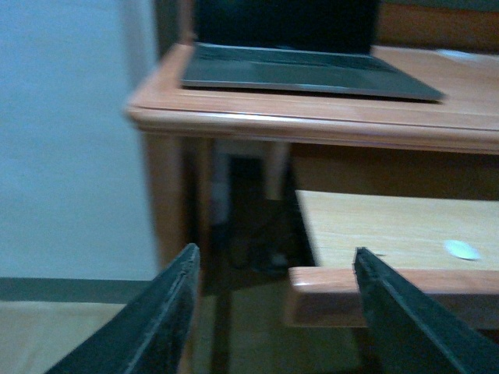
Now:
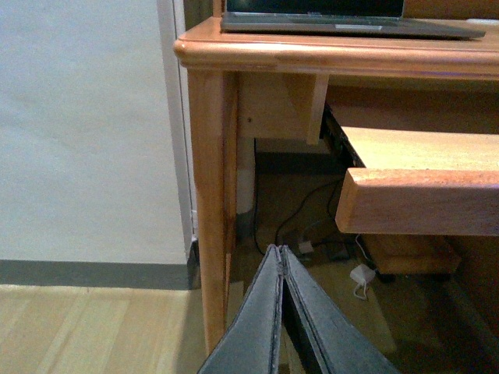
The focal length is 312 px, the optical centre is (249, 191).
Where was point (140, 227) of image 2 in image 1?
[109, 246]
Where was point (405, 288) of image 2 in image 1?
hidden
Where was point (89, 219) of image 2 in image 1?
[54, 237]
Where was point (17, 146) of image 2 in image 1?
out of view
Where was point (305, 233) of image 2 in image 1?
[279, 245]
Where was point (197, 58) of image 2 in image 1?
[151, 125]
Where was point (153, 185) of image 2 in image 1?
[121, 205]
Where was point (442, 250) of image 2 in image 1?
hidden
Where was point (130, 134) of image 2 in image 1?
[96, 156]
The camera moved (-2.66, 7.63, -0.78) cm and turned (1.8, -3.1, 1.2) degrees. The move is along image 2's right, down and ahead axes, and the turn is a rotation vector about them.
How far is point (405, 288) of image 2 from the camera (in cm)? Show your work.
Match in image 1: hidden, so can't triangulate
Depth by eye ≈ 94.3 cm
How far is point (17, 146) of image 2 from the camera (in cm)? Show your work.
Match in image 1: out of view, so can't triangulate
Depth by eye ≈ 67.2 cm
